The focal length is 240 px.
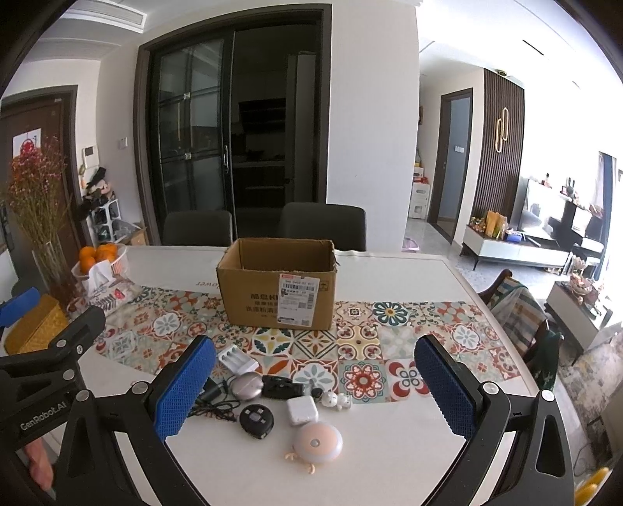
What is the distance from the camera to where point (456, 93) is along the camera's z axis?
2.210m

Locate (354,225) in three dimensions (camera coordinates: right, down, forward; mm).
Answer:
(170, -184, 1009)

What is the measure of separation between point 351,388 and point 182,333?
39.6 cm

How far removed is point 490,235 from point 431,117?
2.290 meters

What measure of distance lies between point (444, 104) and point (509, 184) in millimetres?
1639

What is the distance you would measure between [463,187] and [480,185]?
0.310m

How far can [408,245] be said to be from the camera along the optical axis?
2099mm

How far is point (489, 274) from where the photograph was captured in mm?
2226

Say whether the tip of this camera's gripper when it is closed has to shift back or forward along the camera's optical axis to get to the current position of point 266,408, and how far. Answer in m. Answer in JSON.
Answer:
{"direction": "forward", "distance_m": 0.203}

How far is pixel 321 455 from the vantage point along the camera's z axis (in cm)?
26.0

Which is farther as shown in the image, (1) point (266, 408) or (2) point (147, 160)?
(2) point (147, 160)

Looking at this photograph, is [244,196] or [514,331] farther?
[244,196]

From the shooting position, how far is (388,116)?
4.307 feet

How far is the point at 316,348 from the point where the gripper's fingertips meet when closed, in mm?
375

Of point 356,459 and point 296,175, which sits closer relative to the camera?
point 356,459

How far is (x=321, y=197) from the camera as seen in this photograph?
5.301 ft

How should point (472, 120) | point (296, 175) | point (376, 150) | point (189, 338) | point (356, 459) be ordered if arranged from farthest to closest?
point (472, 120) → point (296, 175) → point (376, 150) → point (189, 338) → point (356, 459)

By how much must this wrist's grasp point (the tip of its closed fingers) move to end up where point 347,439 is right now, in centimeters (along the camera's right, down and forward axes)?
(5.1, 23.4, 17.7)

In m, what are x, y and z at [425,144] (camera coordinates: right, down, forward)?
(1.884, -2.112, 3.387)

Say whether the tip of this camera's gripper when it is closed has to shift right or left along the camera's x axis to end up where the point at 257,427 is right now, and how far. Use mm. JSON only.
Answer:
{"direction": "left", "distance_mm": 88}

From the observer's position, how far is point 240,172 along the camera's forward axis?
293.3 cm

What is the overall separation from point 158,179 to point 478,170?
325.9 cm

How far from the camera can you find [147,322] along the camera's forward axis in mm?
499

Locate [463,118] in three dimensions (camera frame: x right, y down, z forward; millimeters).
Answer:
(2266, -2274, 2593)

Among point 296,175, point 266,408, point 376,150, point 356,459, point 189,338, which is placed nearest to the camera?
point 356,459

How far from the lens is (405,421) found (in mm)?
326

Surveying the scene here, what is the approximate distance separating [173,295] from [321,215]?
2.217 feet
